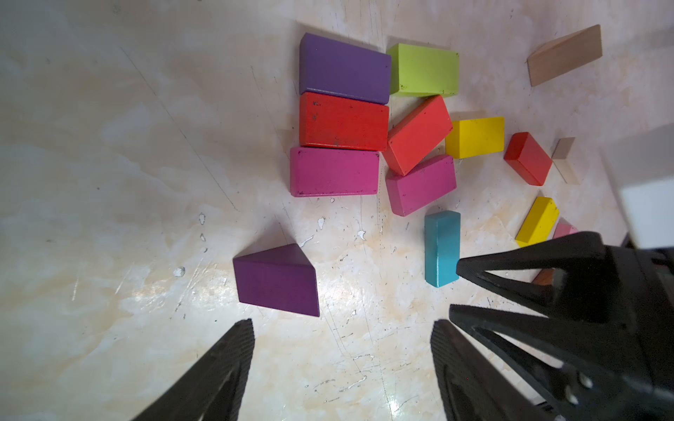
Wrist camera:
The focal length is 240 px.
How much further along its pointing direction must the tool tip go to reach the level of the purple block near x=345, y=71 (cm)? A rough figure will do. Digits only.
10
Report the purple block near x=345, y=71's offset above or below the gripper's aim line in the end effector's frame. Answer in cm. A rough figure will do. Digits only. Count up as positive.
9
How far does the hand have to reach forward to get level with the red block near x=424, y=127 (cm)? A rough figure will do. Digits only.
12
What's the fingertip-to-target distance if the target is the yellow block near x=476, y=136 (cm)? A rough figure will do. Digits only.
19
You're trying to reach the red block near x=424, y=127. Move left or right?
right
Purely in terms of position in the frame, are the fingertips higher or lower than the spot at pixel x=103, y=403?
higher
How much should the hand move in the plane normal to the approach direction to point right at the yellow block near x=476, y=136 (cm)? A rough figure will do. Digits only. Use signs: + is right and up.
12, 4
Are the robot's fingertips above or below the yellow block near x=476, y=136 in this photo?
below
